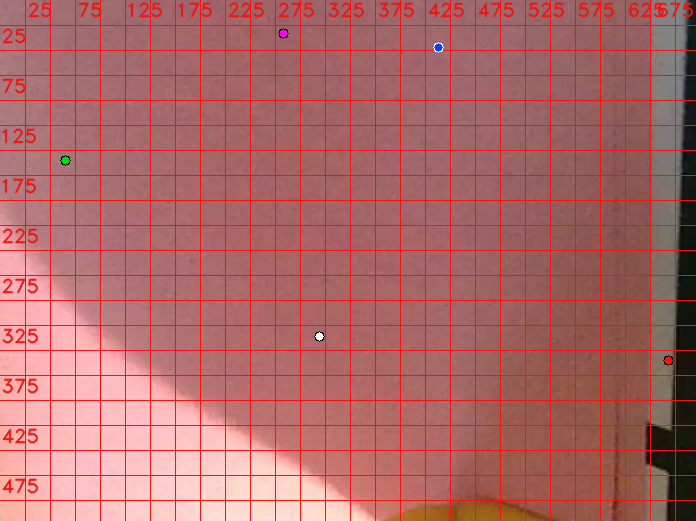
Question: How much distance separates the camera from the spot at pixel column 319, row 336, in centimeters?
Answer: 9.7cm.

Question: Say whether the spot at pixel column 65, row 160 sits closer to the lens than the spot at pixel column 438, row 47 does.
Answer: No.

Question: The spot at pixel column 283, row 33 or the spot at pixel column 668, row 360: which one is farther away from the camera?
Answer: The spot at pixel column 283, row 33.

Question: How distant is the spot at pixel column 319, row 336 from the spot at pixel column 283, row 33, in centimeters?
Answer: 3.2cm.

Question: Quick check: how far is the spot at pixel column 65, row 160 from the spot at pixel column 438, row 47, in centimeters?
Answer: 8.0cm.

